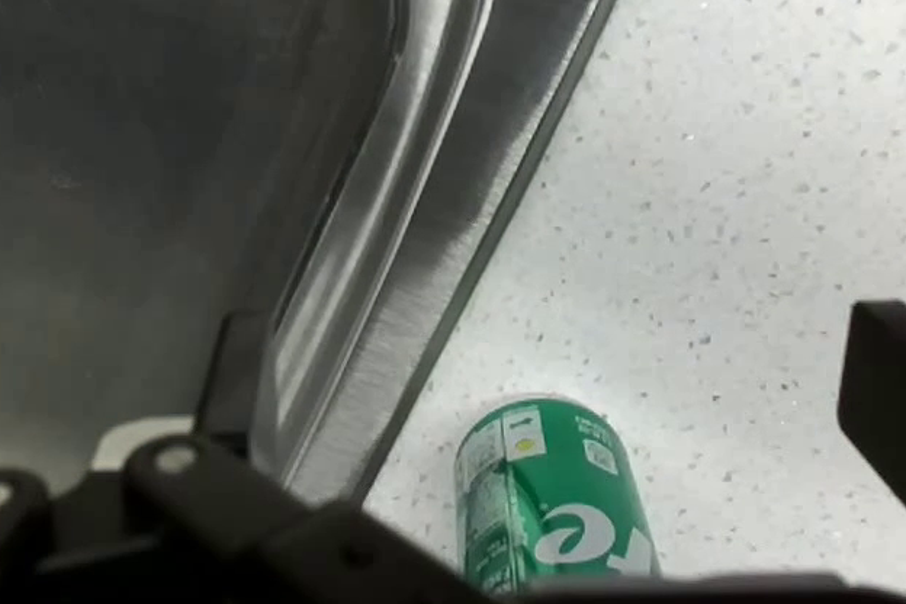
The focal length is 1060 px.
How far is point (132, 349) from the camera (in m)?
0.48
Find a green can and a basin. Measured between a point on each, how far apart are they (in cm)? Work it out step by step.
Green can: at (559, 446), depth ≈ 33.3 cm
Basin: at (10, 39), depth ≈ 43.6 cm
Gap across the image ≈ 25.2 cm
Depth gap = 43.6 - 33.3 = 10.3 cm
Straight-line distance = √(gap across the image² + depth gap²) = √(25.2² + 10.3²) = 27.2 cm
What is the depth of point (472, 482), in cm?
34.4
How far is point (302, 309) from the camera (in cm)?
32.4
